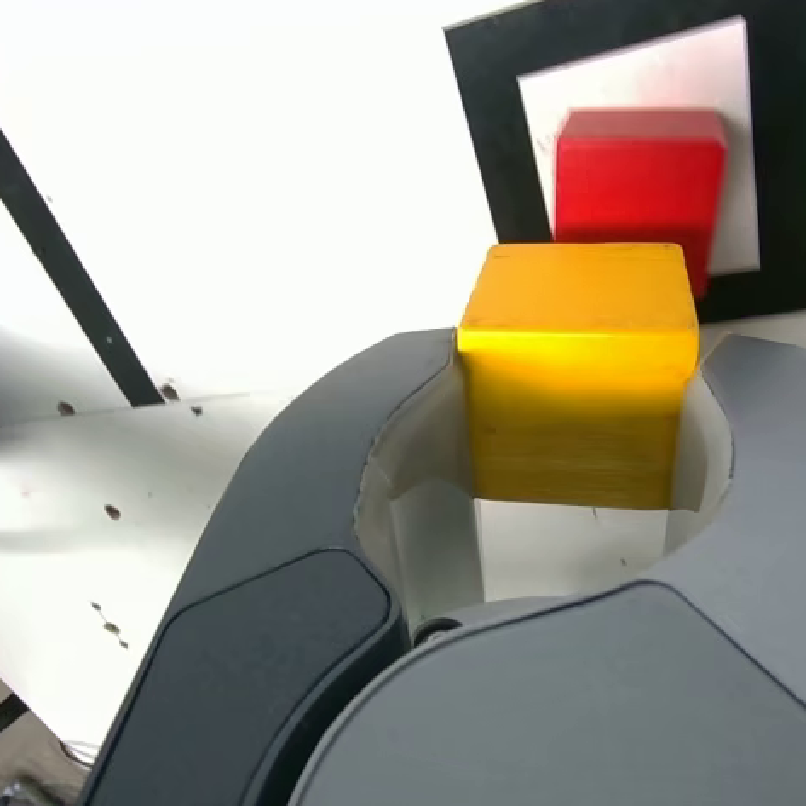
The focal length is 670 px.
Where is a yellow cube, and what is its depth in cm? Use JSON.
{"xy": [580, 333], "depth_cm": 10.6}
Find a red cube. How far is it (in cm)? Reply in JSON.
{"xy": [636, 171], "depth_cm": 16.1}
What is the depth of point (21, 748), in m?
2.431
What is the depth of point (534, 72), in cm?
19.0
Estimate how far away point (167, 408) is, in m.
0.300
